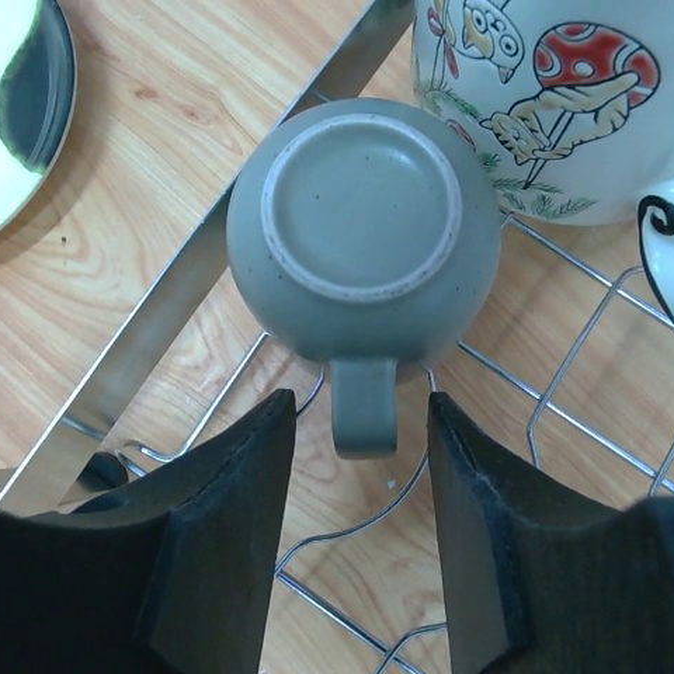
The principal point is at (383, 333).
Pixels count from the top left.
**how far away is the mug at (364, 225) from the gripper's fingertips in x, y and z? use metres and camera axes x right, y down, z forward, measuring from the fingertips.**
(0.003, -0.040, -0.043)

